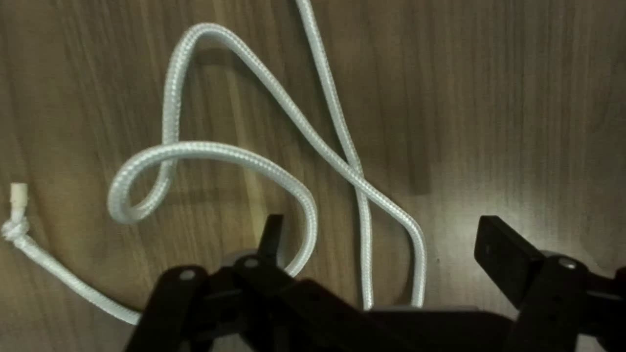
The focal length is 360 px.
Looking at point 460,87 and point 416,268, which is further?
point 416,268

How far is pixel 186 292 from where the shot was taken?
0.099 metres

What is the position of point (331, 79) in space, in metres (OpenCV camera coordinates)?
(0.008, -0.047, 0.174)

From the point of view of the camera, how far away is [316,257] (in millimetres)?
202

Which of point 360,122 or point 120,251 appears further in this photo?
point 120,251

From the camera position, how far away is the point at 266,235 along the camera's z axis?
0.135 m

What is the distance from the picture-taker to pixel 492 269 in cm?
14.7

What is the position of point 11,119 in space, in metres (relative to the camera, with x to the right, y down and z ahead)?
(-0.155, -0.030, 0.184)

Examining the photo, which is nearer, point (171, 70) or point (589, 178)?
point (171, 70)

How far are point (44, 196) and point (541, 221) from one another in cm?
26.9

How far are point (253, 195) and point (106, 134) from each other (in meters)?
0.081

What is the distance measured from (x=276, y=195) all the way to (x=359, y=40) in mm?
89

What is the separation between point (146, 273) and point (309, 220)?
100 millimetres

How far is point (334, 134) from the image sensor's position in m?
0.183

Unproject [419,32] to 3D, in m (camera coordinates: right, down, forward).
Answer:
(0.050, -0.069, 0.170)

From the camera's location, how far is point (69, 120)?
18.4cm

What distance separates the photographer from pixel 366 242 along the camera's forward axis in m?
0.195

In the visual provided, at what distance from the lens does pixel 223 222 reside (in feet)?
0.646

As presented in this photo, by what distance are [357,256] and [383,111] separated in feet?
0.266

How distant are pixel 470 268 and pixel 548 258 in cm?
8.7

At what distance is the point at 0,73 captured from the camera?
178 mm
